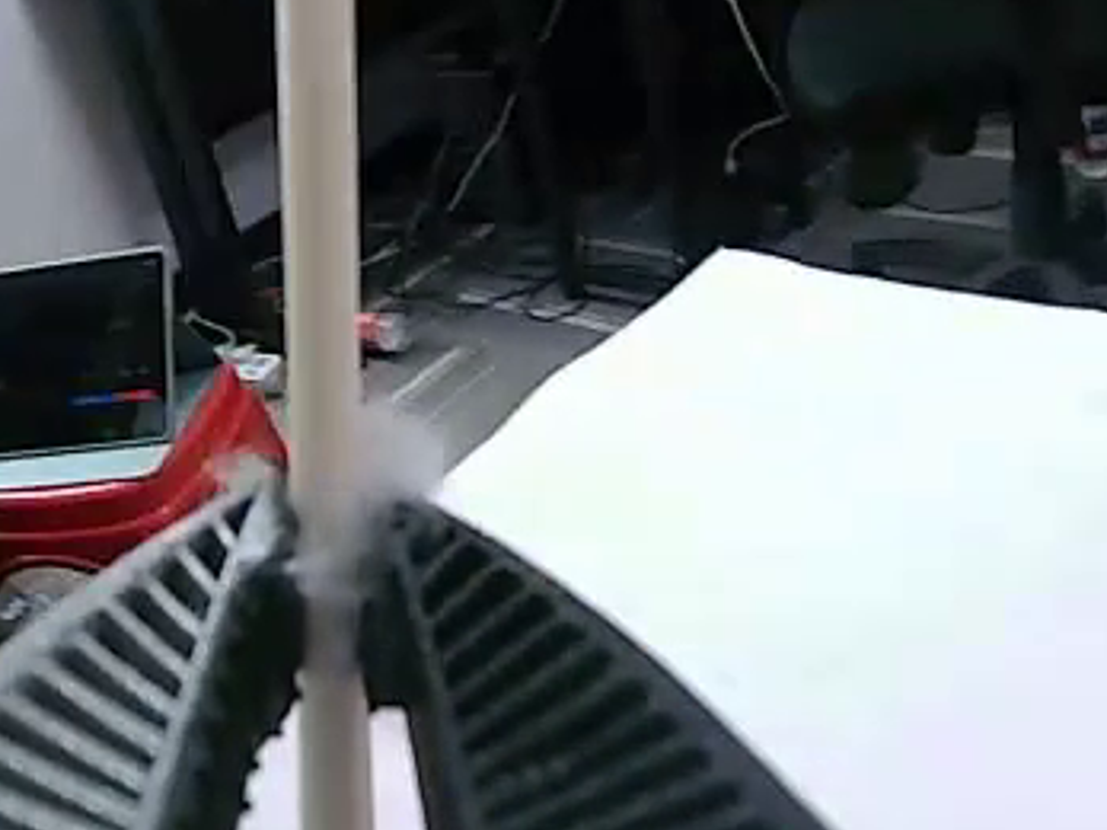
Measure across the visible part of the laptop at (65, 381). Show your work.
Real span ~ 22.3 cm
Opposite edges: (52, 266), (77, 485)
Span in pixels = sqrt((77 - 52)**2 + (485 - 266)**2) = 220 px
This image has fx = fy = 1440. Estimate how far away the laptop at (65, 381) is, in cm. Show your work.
Depth = focal length * real span / span in pixels = 1440 * 22.3 / 220 = 146.0 cm
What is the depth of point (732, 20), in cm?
230.8
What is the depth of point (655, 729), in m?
0.095
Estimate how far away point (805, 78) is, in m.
1.867
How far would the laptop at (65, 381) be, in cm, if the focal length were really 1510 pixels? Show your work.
Depth = focal length * real span / span in pixels = 1510 * 22.3 / 220 = 153.1 cm
